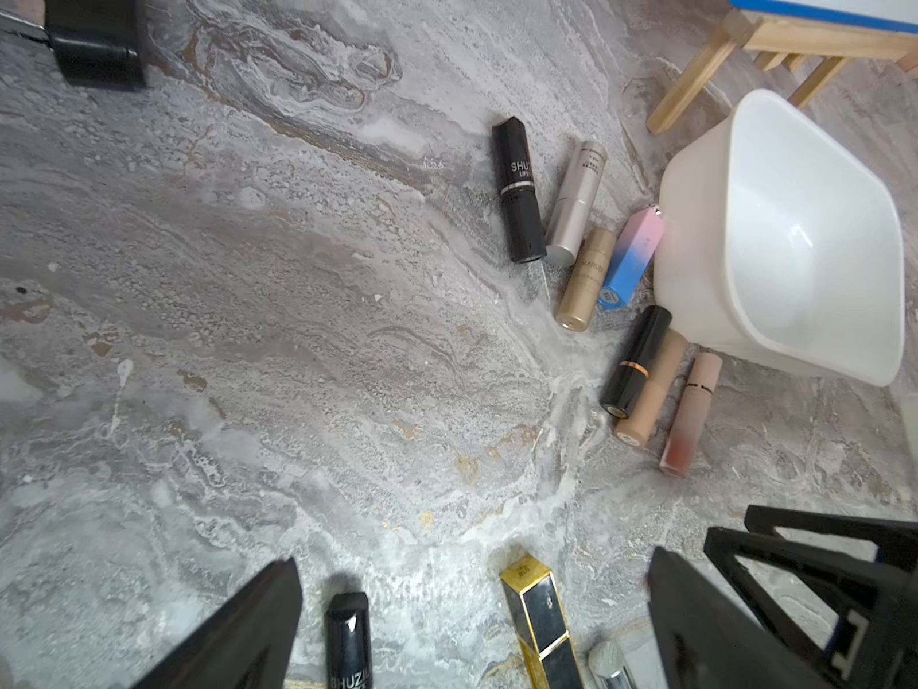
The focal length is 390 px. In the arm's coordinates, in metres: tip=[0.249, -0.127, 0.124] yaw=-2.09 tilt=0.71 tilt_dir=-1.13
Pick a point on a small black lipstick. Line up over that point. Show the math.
Small black lipstick: pixel (514, 166)
Where the gripper would land: (376, 479)
Error right in the image ≈ 0.070 m
Error up in the image ≈ 0.160 m
Image right, in the arm's axes = (cos(yaw), sin(yaw)) = (cos(-2.09), sin(-2.09)) = (-0.496, -0.868)
Image up, in the arm's axes = (-sin(yaw), cos(yaw)) = (0.868, -0.496)
Move = error right × image right + error up × image up = 0.070 × (-0.496, -0.868) + 0.160 × (0.868, -0.496) = (0.104, -0.140) m
New position = tip + move = (0.249, -0.127) + (0.104, -0.140) = (0.353, -0.267) m
Length of the move = √(0.104² + (-0.140)²) = 0.174 m
Lined up to begin with (within 0.02 m)? 0.174 ≥ 0.02, so no
